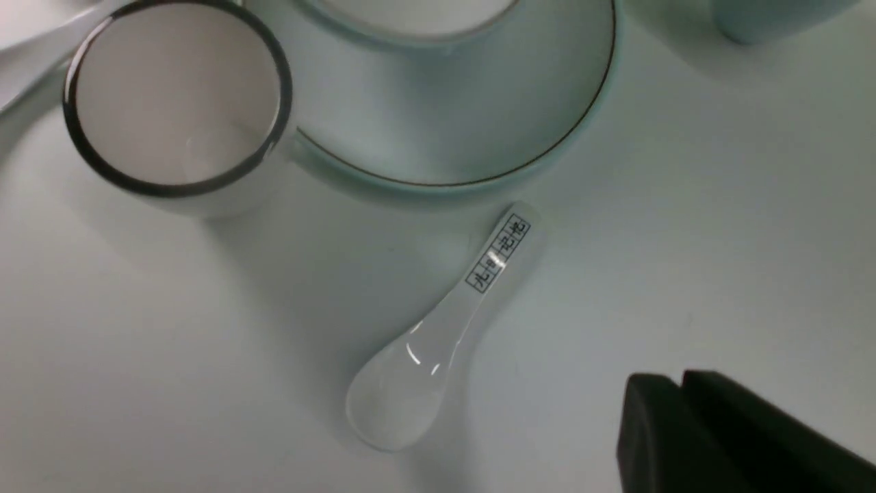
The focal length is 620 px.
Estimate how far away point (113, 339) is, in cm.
27.2
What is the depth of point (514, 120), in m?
0.305
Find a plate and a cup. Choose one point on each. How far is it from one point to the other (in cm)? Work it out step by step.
Plate: pixel (421, 120), depth ~ 30.4 cm
Cup: pixel (178, 87), depth ~ 25.3 cm
Difference in the image plane ~ 9.6 cm
Depth difference = 30.4 - 25.3 = 5.1 cm
Distance = sqrt(difference in the image plane**2 + depth difference**2) = sqrt(9.6**2 + 5.1**2) = 10.9 cm
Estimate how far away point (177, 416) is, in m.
0.268
